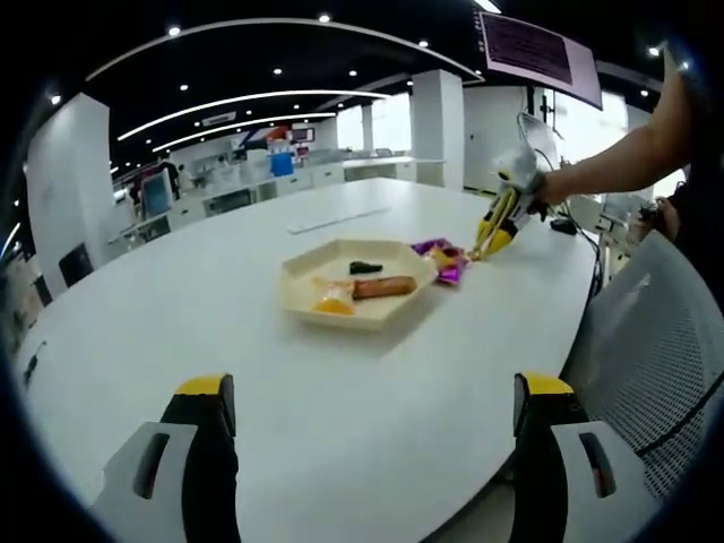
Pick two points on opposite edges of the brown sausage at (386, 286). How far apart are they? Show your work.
True size: about 8.4 cm
Endpoints: (352, 290), (415, 283)
Size in the image = sqrt((415 - 352)^2 + (290 - 283)^2) = 63 px
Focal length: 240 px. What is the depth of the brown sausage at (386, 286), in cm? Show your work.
Depth = focal length * true size / size in the image = 240 * 8.4 / 63 = 32.0 cm
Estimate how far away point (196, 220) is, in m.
1.79
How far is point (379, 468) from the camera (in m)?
0.13
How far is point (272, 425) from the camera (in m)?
0.16
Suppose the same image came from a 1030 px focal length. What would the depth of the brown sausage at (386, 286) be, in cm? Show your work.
Depth = focal length * true size / size in the image = 1030 * 8.4 / 63 = 137.3 cm
